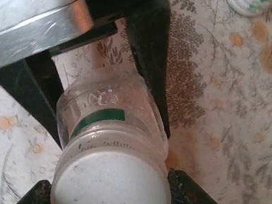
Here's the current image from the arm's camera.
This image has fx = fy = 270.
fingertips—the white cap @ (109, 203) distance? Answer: 0.9 centimetres
